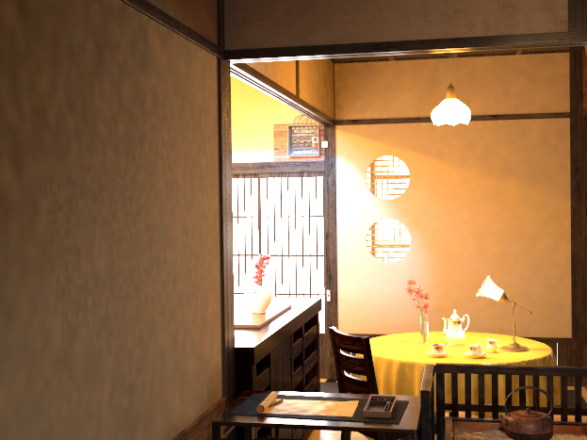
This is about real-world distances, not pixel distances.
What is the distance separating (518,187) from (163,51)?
508 centimetres

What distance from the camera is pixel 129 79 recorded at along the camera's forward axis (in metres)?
3.00

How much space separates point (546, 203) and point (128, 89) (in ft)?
18.1

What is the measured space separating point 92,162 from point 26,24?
1.80 feet

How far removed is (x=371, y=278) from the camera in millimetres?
7993

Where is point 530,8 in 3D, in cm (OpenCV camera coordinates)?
(111, -99, 392)

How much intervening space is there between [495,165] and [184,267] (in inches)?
190

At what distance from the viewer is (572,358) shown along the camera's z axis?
765cm

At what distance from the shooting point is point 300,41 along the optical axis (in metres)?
4.13

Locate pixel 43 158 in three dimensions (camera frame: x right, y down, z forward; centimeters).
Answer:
(-71, -17, 237)

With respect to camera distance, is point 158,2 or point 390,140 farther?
point 390,140

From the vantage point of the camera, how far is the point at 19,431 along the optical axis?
2227 millimetres

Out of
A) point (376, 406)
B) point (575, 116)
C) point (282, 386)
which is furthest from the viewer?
point (575, 116)

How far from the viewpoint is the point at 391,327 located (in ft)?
26.1

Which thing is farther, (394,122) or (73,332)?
(394,122)

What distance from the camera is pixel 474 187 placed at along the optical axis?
7.78 metres

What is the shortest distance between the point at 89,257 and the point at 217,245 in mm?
1457

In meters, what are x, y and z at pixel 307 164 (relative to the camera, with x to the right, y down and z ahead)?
(0.14, -0.54, 8.07)

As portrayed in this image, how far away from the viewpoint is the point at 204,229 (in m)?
3.89

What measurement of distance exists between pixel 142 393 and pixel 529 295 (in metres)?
5.36

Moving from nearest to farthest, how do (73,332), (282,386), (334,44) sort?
(73,332) < (334,44) < (282,386)

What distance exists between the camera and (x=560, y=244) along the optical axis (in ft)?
25.1

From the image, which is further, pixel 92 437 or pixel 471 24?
pixel 471 24
